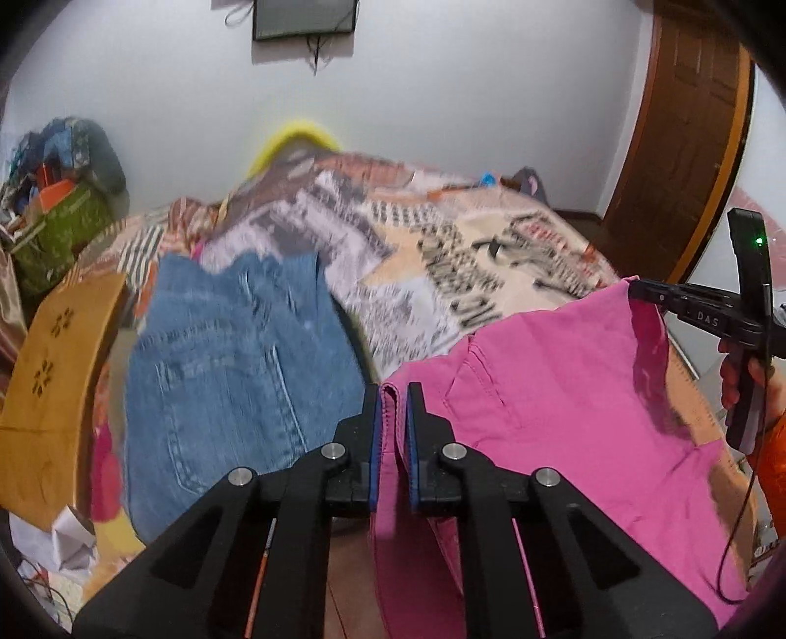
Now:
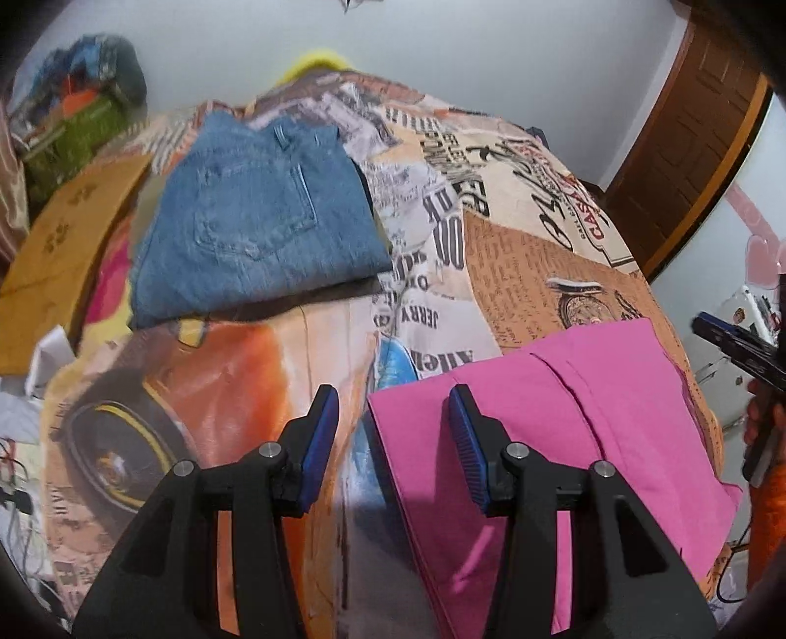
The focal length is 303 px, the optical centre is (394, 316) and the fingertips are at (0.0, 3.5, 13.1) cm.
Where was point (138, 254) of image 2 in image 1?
[122, 478]
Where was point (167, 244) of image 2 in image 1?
[148, 485]
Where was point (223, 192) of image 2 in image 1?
[190, 409]
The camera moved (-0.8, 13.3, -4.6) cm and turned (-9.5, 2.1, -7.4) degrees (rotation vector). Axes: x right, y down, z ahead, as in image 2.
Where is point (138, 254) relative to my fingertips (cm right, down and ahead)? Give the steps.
Same point in image 1: (122, 478)
Lens distortion: too large to triangulate
Estimated depth ≈ 19.3 cm
Right of the camera ≈ -22.8 cm
Down from the camera ≈ -5.5 cm
From the fingertips = (right, down, depth) - fingertips = (-22.8, -5.5, 19.3) - (0.0, 3.5, 13.1) = (-22.8, -9.0, 6.2) cm
Between the fingers? no
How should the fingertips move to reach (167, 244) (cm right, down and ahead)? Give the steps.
Same point in image 1: (148, 485)
Lens distortion: too large to triangulate
Estimated depth ≈ 19.7 cm
Right of the camera ≈ -19.1 cm
Down from the camera ≈ -6.1 cm
From the fingertips = (right, down, depth) - fingertips = (-19.1, -6.1, 19.7) - (0.0, 3.5, 13.1) = (-19.1, -9.6, 6.6) cm
Between the fingers? no
